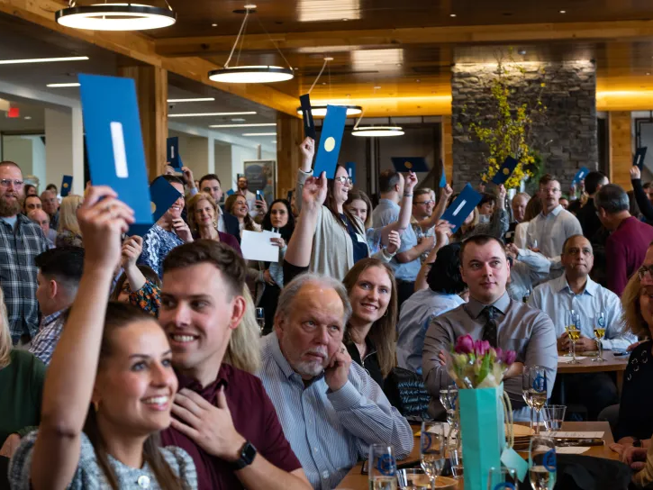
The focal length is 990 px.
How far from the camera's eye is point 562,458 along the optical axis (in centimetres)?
292

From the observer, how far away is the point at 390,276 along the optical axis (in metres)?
4.15

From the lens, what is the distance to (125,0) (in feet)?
31.9

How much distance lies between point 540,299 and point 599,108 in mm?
16428

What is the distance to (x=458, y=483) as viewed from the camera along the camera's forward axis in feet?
9.30

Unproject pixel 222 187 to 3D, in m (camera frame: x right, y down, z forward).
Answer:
(-3.11, -1.72, 29.85)

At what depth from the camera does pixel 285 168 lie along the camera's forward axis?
2026 centimetres

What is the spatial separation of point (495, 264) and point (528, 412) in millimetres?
667

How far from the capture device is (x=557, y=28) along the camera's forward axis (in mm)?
12329

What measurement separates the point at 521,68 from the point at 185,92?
6242mm

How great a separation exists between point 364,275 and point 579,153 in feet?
35.6

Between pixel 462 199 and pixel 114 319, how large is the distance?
16.0 ft

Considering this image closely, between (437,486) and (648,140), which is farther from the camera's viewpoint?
(648,140)

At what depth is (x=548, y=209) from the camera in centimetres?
862

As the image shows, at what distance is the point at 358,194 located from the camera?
7372mm

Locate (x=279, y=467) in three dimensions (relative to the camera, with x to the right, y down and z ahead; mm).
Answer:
(-119, 568, 2537)

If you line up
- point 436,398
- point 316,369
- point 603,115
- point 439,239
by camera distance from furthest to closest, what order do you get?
point 603,115 → point 439,239 → point 436,398 → point 316,369

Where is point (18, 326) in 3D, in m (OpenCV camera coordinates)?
(-1.81, 0.48, 5.83)

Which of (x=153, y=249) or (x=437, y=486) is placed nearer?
(x=437, y=486)

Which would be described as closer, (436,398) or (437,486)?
(437,486)

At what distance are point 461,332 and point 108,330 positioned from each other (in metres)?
2.76

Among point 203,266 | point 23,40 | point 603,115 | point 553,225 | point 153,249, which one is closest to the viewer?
point 203,266

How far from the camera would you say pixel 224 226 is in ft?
30.2
